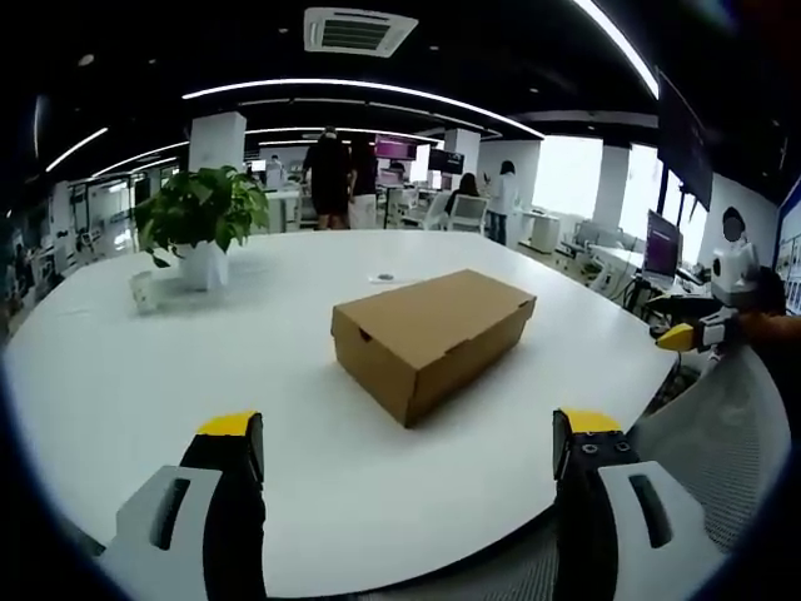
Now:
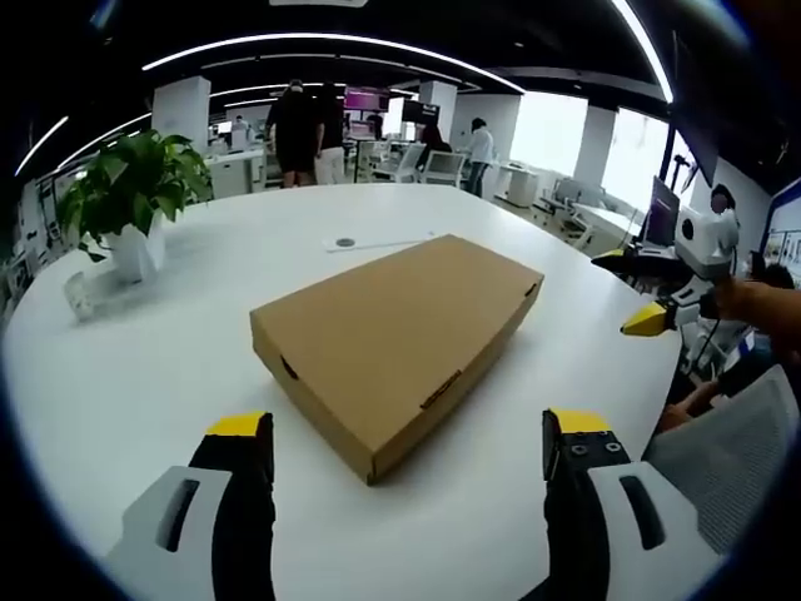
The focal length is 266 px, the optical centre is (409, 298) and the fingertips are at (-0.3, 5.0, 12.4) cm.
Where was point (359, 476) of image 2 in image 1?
[397, 420]
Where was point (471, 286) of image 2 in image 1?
[479, 299]
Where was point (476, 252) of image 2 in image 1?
[485, 281]
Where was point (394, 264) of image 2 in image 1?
[427, 286]
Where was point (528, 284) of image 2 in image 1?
[522, 300]
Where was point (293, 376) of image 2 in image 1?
[367, 339]
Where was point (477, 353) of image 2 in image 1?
[481, 332]
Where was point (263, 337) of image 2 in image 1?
[344, 320]
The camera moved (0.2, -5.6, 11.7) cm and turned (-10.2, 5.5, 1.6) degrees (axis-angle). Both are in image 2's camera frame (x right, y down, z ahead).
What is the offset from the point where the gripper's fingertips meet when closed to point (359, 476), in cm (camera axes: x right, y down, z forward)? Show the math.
In image 1: (397, 420)
Lens distortion: too large to triangulate
Depth ≈ 17.3 cm
Right of the camera ≈ -3.9 cm
Down from the camera ≈ 14.1 cm
From the fingertips = (right, down, depth) - fingertips = (-3.9, 14.1, 17.3) - (-0.3, 5.0, 12.4) = (-3.6, 9.1, 4.9) cm
Would closing now pinch that exact spot? no
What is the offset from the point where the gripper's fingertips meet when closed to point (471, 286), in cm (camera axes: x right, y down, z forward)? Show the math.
In image 1: (479, 299)
Lens distortion: small
Corrected for the turn = (479, 299) rotated by (10.2, -5.5, -1.6) degrees = (452, 250)
Disparity in y = 250 - 286 = -36 px
Pixels from centre = 250 - 298 = -48 px
Depth = (focal length × move down - pixels from centre × move ahead) / disparity = (266 × (-5.6) - (-48) × 11.7) / (-36) = (-1489.6 - (-561.6)) / (-36) = -928 / (-36) = 25.8 cm
Right of the camera = (x - centre x) × depth / focal length = (471 - 409) × 25.8 / 266 = 6.0 cm
Down from the camera = (y - centre y) × depth / focal length = (286 - 298) × 25.8 / 266 = -1.2 cm
From the fingertips = (right, down, depth) - fingertips = (6.0, -1.2, 25.8) - (-0.3, 5.0, 12.4) = (6.3, -6.2, 13.4) cm
Would closing now pinch that exact spot? no
